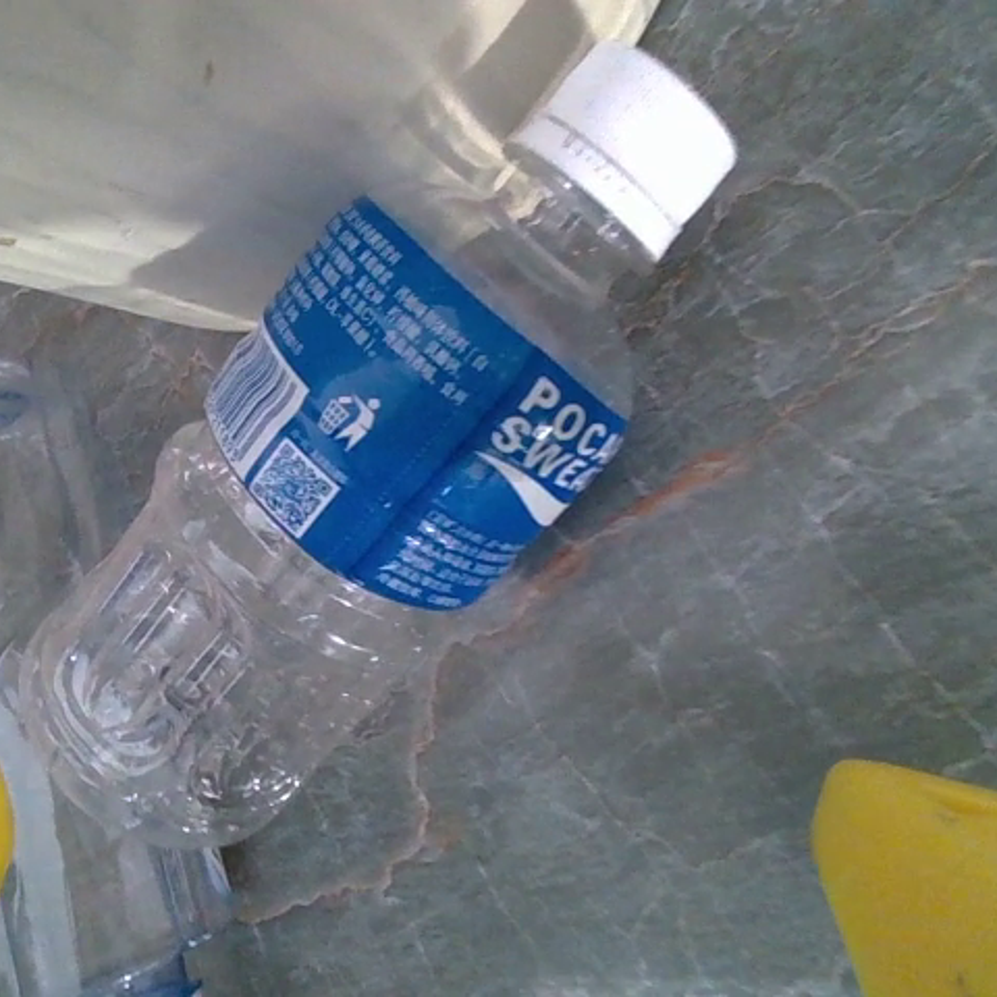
In the gripper's forward direction, the gap from the tips to the blue-labelled bottle at (410, 420) measures four centimetres.
Before approaching the blue-labelled bottle at (410, 420), the arm must first move zero centimetres left and three centimetres up.
